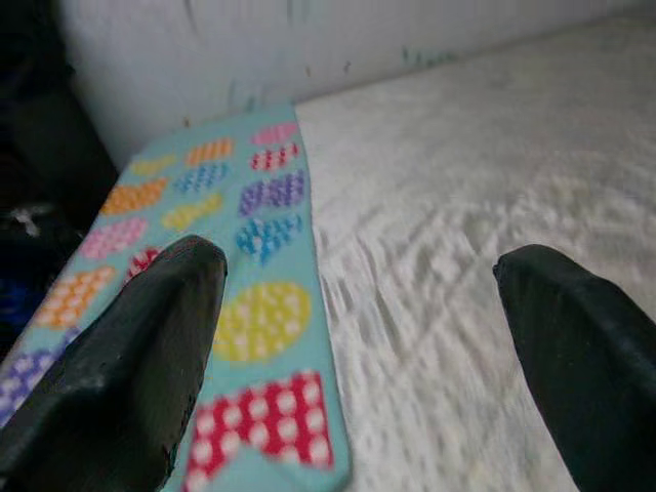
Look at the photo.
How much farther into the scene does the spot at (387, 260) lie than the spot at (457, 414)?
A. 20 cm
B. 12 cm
A
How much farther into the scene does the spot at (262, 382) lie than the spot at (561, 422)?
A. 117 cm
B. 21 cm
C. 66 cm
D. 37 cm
D
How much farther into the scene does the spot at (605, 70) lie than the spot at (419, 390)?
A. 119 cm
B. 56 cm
B
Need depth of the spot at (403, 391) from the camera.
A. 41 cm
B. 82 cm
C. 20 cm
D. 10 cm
A
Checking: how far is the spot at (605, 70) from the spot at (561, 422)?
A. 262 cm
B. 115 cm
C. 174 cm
B
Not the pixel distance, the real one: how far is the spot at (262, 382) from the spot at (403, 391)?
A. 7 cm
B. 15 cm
B
